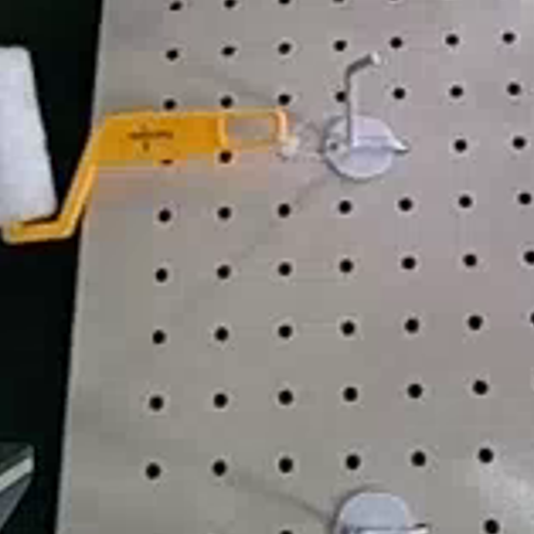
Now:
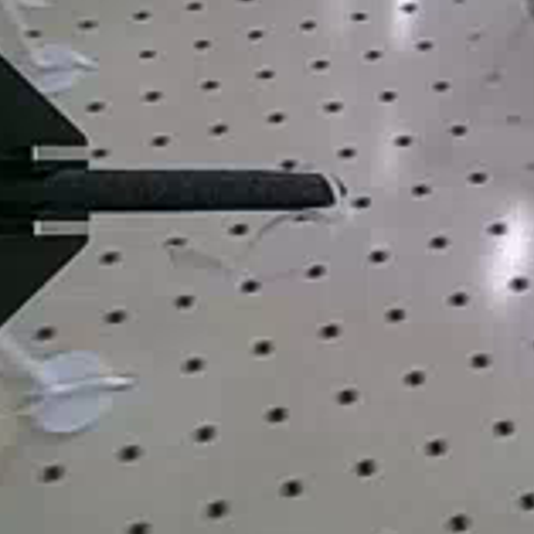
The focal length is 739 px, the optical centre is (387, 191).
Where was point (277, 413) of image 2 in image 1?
[525, 197]
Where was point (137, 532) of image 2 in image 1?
[407, 263]
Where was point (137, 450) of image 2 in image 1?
[411, 202]
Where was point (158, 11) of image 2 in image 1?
out of view
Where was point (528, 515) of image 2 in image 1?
out of view
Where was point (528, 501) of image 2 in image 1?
out of view
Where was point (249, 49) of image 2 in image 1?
out of view
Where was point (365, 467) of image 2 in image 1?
out of view
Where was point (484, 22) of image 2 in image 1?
out of view
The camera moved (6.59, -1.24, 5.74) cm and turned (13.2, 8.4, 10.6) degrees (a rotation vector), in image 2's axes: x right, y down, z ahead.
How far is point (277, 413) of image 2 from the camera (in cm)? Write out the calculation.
In image 1: (525, 197)
Lens distortion: small
With the camera's turn undone = (525, 197) rotated by (-13.2, -8.4, -10.6) degrees = (432, 352)
Parallax in x = 432 - 277 = 155 px
Pixels from centre = 432 - 387 = 45 px
Depth = (focal length * move right - pixels from centre * move ahead) / parallax = (739 * 6.59 - 45 * 5.74) / 155 = (4870.01 - 258.3) / 155 = 4611.71 / 155 = 29.8 cm
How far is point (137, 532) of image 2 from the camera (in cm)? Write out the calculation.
In image 1: (407, 263)
Lens distortion: small
With the camera's turn undone = (407, 263) rotated by (-13.2, -8.4, -10.6) degrees = (327, 447)
Parallax in x = 327 - 137 = 190 px
Pixels from centre = 327 - 387 = -60 px
Depth = (focal length * move right - pixels from centre * move ahead) / parallax = (739 * 6.59 - (-60) * 5.74) / 190 = (4870.01 - (-344.4)) / 190 = 5214.41 / 190 = 27.4 cm
